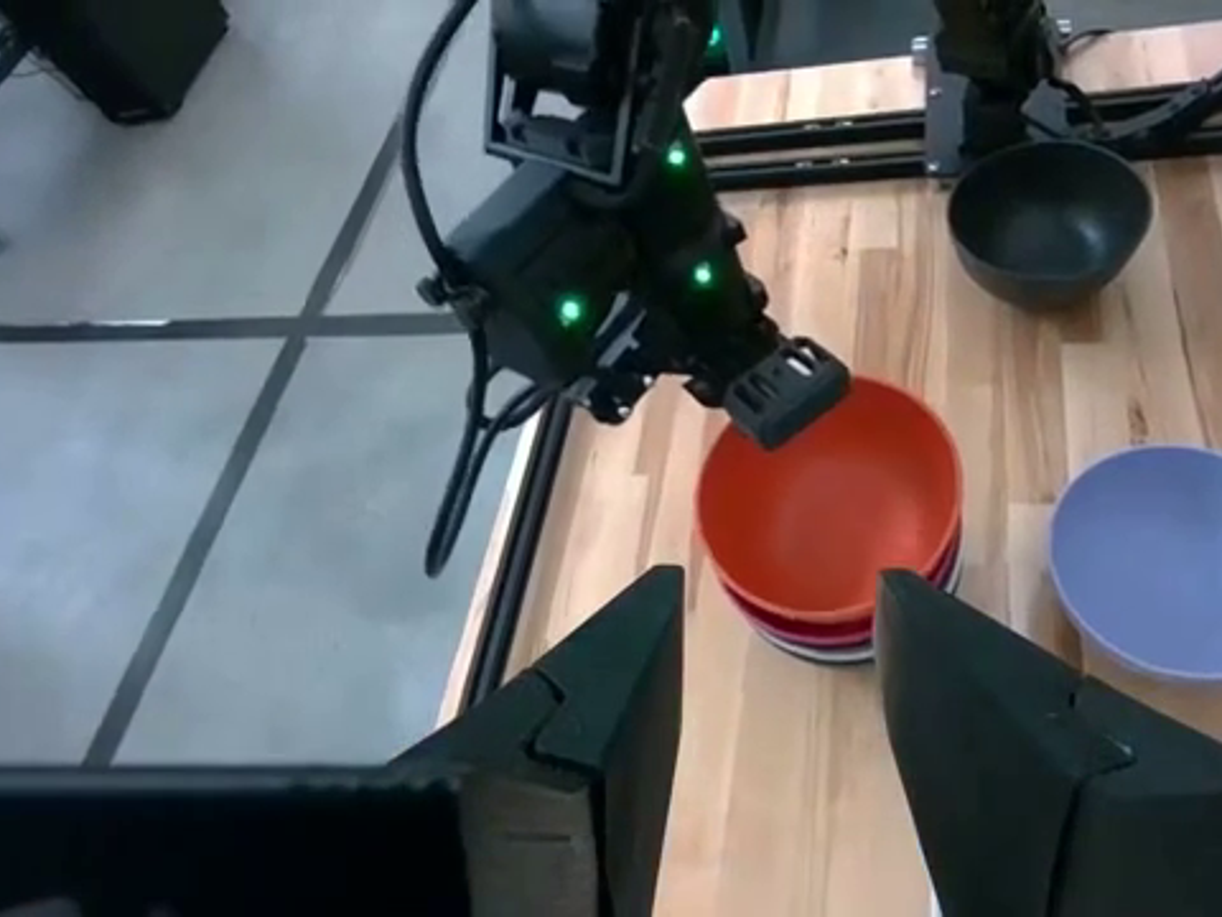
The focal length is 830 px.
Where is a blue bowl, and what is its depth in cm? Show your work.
Location: (1190, 559)
Opposite edges: (1191, 449), (1191, 678)
Span in pixels = 678 − 449 = 229 px
Actual span ≈ 14.2 cm
Depth = focal length × actual span / span in pixels = 830 × 14.2 / 229 = 51.5 cm
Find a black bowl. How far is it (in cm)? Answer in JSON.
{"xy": [1050, 215], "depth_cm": 69.2}
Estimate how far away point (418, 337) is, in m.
2.172
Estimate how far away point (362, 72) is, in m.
2.959
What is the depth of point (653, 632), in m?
0.085
